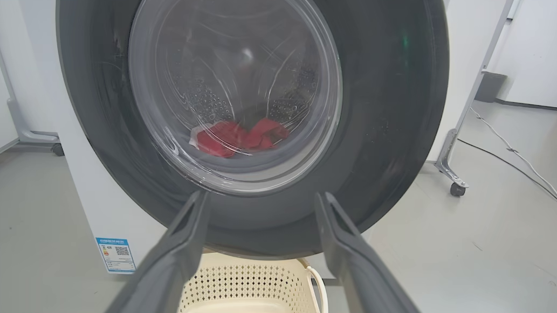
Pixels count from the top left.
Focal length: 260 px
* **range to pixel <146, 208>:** 41 centimeters
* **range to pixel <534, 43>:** 269 centimeters
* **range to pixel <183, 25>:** 40 centimeters
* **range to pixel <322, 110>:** 42 centimeters
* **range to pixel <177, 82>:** 44 centimeters
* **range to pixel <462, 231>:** 88 centimeters
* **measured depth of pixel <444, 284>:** 67 centimeters
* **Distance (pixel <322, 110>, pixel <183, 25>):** 25 centimeters
